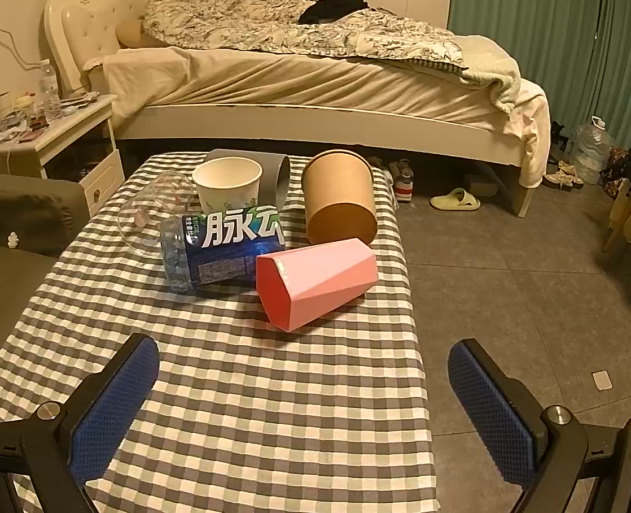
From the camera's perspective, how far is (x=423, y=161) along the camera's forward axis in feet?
5.384

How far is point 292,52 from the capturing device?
112.7 centimetres

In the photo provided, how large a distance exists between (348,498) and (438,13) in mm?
2966

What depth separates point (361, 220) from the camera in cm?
34.6

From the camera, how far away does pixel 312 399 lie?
25.2 cm

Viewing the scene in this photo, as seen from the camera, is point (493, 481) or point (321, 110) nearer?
point (493, 481)

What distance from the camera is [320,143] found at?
1.380 meters

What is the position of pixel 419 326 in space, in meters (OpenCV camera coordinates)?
(0.300, 0.205, 0.967)

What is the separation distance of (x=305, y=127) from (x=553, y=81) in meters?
2.711

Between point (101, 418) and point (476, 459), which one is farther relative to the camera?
point (476, 459)

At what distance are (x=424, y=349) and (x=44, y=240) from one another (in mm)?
1006

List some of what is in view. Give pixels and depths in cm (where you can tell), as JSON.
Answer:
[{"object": "blue water bottle", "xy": [221, 251]}, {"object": "grey cylinder", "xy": [272, 172], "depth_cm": 39.2}, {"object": "brown paper cup", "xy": [340, 198], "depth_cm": 33.7}, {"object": "clear plastic cup", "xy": [150, 217]}, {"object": "checked table", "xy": [249, 424], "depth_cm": 23.3}, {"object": "pink hexagonal cup", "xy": [317, 282], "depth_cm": 27.3}]

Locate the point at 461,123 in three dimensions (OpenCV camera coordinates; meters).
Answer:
(0.578, -0.512, 1.206)

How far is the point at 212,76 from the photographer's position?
113.0 centimetres

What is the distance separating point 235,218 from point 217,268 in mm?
48

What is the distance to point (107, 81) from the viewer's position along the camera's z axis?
110.3 centimetres

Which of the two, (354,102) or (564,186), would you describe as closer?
(354,102)

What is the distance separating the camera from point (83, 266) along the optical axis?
1.093 feet
